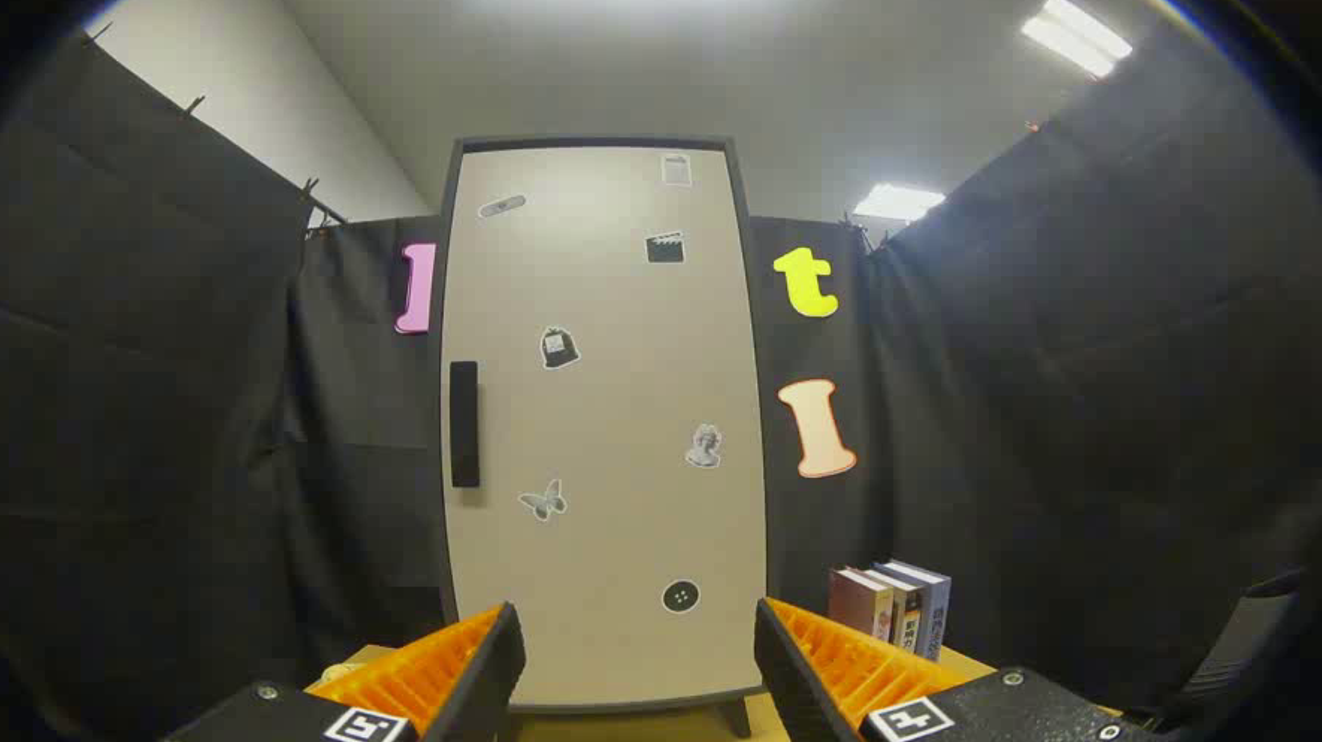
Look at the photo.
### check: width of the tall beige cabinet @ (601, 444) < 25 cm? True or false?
False.

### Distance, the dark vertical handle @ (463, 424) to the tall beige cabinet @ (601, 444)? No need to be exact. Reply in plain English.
About 14 cm apart.

